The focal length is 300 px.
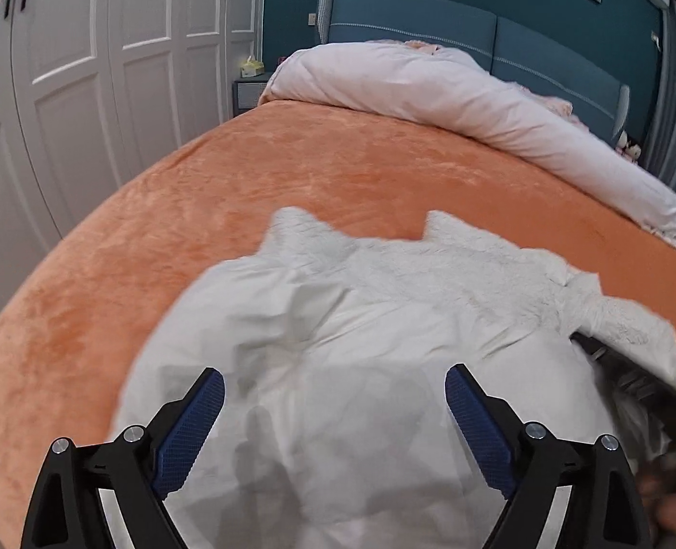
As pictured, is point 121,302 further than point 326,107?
No

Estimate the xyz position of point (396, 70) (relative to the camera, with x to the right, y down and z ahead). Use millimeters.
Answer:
(155, -553, 657)

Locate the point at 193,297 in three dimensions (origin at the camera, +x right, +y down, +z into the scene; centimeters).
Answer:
(-8.1, 1.2, 15.4)

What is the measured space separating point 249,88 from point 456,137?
1.255 metres

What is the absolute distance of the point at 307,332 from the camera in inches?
5.94

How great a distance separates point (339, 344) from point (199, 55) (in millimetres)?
1514

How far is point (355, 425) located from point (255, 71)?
1.890m

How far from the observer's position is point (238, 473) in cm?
10.5

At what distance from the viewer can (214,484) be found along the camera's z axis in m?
0.099

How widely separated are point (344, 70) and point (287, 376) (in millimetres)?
825

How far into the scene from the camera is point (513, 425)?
66mm

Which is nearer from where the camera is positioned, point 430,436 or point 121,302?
point 430,436

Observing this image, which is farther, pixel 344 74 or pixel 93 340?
pixel 344 74

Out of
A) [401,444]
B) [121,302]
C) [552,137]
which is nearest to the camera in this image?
[401,444]

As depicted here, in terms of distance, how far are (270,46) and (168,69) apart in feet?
2.826

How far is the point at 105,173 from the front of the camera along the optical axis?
780 mm

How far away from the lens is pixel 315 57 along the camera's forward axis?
699 millimetres

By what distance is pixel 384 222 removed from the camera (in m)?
0.342

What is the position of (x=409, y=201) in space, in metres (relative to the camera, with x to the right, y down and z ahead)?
(0.096, -0.100, 0.388)

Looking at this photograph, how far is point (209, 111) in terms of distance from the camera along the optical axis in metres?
1.276

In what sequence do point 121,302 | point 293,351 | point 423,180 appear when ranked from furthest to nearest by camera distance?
point 423,180
point 121,302
point 293,351

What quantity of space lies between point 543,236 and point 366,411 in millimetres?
414

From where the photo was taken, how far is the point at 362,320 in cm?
15.6
